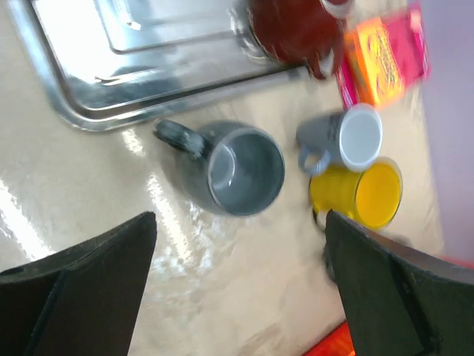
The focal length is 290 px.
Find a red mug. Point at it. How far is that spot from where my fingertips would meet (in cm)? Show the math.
Where the fingertips would meet: at (240, 217), depth ≈ 14.9 cm
Red mug: at (297, 31), depth ≈ 30.6 cm
Forward = object depth - fingertip depth = 30.6 - 14.9 = 15.7 cm
Right of the fingertips ≈ 5.9 cm
Down from the fingertips ≈ -17.7 cm
Straight-line distance = √(forward² + right² + down²) = √(15.7² + 5.9² + (-17.7)²) = 24.4 cm
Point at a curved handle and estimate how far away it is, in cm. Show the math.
Pixel: (176, 135)
Edges: (156, 125), (209, 151)
Size in pixels = √((209 - 156)² + (151 - 125)²) = 59 px
True size ≈ 4.9 cm
Distance from the camera = focal length · true size / size in pixels = 290 · 4.9 / 59 = 24.1 cm
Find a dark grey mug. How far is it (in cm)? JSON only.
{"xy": [231, 163], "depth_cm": 34.1}
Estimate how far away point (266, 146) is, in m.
0.280
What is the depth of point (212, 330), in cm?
36.9
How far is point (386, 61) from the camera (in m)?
0.394
